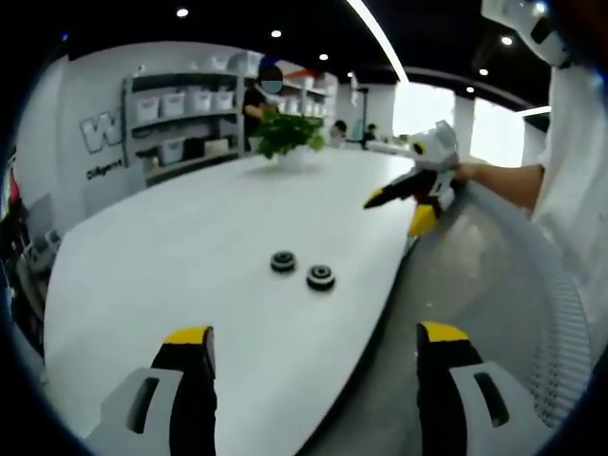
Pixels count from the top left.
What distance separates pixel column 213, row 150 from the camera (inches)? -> The camera is 86.5 in from pixel column 213, row 150.
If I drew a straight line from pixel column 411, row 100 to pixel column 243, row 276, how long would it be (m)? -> Around 5.557 m.
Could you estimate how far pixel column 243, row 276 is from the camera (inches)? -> It's roughly 12.0 in from the lens.
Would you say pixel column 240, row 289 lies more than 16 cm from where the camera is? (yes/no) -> yes
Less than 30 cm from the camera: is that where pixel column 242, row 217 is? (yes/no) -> no
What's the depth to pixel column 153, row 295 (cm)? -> 24.3 cm.
